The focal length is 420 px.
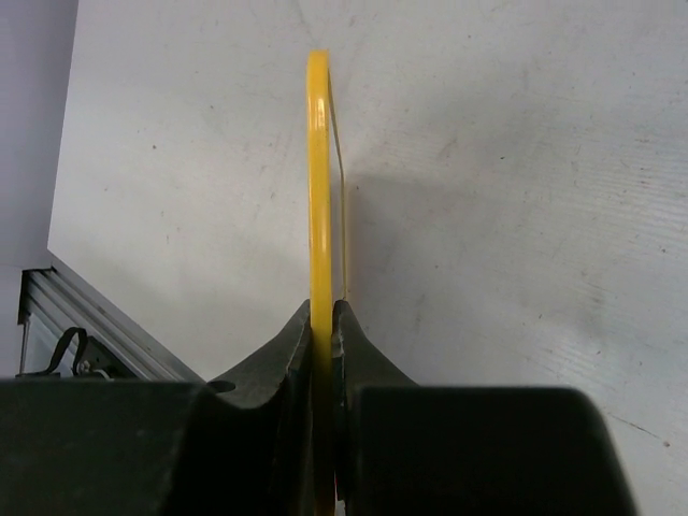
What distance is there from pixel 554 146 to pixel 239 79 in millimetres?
287

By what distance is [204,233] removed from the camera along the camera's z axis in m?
0.426

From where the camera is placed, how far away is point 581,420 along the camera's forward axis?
0.033 m

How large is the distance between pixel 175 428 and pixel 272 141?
0.357 meters

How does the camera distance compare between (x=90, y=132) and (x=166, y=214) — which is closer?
(x=166, y=214)

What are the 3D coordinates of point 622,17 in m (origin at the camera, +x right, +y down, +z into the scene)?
(0.147, -0.130, 0.220)

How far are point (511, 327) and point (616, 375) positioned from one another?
0.193 feet

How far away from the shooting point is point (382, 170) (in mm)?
306

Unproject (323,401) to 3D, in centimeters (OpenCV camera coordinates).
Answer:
(-0.5, 3.4, 10.5)

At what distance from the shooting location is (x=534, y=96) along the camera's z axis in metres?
0.246

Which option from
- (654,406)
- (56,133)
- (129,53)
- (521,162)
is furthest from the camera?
(56,133)

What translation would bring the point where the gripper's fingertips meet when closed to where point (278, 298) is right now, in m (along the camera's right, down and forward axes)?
(-0.051, 0.013, 0.218)

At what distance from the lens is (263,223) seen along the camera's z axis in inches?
14.82

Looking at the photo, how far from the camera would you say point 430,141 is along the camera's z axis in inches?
11.18

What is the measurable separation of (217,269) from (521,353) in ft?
0.942

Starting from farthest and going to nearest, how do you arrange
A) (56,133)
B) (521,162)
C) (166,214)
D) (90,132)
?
(56,133)
(90,132)
(166,214)
(521,162)

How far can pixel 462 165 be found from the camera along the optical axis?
27.1 cm

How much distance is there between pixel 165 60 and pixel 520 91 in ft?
1.278

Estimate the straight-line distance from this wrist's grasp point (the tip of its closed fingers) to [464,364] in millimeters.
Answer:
157

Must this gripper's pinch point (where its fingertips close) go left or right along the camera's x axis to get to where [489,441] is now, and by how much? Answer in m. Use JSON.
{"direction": "right", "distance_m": 0.018}

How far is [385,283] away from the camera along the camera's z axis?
1.005 ft

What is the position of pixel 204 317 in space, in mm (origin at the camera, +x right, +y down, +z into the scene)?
(-142, 54, 428)

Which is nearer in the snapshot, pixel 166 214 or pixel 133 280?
pixel 166 214

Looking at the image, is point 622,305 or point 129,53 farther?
point 129,53

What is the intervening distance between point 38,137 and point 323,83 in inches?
28.22

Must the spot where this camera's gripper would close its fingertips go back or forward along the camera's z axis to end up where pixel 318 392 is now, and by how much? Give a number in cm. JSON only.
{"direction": "back", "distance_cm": 4.4}

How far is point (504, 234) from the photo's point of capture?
0.843 ft
